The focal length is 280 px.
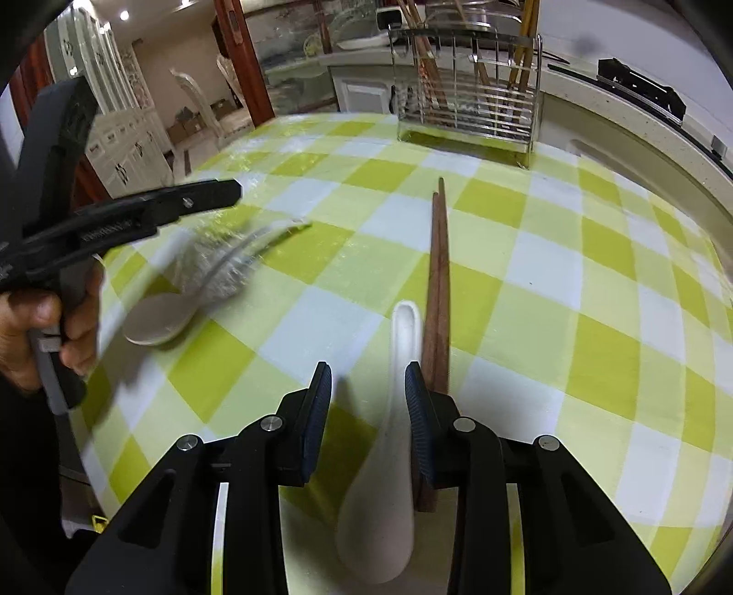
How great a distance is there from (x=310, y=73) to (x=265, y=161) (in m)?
1.929

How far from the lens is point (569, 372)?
0.125m

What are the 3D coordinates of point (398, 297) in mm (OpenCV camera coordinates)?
(18, -3, 171)

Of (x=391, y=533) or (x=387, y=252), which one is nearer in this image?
(x=391, y=533)

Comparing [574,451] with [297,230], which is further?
[297,230]

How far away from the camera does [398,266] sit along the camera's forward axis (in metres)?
0.185

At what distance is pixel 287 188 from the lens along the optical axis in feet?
0.894

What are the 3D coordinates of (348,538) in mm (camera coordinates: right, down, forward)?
(-9, 106, 94)

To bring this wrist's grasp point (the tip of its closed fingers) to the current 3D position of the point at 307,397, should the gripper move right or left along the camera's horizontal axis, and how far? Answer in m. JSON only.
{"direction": "left", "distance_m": 0.022}

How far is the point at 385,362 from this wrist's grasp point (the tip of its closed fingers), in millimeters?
21

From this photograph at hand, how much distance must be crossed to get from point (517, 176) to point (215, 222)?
0.318m

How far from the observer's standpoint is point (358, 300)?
0.571 feet

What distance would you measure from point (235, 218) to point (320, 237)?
0.367ft

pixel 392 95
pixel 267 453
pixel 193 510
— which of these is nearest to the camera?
pixel 193 510

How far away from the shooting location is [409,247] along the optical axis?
0.638 ft

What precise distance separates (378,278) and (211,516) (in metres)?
0.157

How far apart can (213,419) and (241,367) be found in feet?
0.125

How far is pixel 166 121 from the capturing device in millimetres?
3146

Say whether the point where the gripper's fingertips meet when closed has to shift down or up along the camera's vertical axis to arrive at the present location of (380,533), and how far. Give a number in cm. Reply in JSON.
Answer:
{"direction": "down", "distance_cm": 6.3}

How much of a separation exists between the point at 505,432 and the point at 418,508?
0.179 ft

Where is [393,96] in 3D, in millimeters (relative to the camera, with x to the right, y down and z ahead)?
(68, -553, 608)

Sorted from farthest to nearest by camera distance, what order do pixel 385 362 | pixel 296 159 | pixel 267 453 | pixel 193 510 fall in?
pixel 296 159 > pixel 385 362 > pixel 267 453 > pixel 193 510

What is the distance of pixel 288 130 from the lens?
406 millimetres

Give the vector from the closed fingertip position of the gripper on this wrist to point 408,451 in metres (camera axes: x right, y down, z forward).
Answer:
(0.017, 0.031, -0.015)

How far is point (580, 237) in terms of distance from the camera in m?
0.178

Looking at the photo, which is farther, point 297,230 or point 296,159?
point 296,159

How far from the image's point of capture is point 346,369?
0.149 meters
